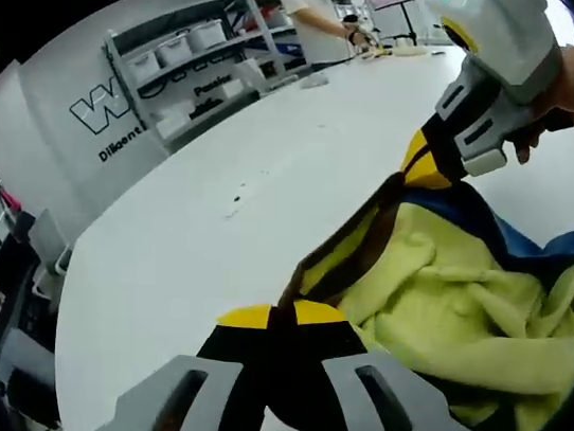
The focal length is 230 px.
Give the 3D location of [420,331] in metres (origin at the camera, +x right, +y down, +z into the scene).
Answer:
(0.086, 0.076, 0.111)

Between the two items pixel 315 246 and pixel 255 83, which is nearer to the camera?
pixel 315 246

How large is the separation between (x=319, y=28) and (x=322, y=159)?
1184 millimetres

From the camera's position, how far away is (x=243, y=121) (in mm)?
692

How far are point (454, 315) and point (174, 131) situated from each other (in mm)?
1978

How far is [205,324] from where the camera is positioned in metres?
0.177

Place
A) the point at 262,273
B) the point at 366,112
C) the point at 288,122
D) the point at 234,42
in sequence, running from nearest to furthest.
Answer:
the point at 262,273 < the point at 366,112 < the point at 288,122 < the point at 234,42

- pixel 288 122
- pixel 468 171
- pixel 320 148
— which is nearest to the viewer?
pixel 468 171

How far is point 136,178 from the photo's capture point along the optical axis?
760 mm

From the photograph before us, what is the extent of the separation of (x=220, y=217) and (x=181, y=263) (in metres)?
0.083

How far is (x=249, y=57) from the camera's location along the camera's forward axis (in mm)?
2413

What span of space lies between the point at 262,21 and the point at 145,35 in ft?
4.047

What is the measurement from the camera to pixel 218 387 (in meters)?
0.047

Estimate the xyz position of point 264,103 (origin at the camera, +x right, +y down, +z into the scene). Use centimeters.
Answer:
(-8.9, -44.8, 82.0)

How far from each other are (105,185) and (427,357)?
3.313ft

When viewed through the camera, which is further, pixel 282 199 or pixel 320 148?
pixel 320 148

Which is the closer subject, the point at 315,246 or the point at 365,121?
the point at 315,246

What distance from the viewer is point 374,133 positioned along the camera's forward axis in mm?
321

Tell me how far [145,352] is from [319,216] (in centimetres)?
23.6

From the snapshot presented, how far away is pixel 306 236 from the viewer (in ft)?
0.715

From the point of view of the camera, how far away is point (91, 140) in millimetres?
1519

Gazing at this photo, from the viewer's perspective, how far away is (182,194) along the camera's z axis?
0.413 meters

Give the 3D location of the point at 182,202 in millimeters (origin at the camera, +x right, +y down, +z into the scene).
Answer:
(-192, -22, 384)
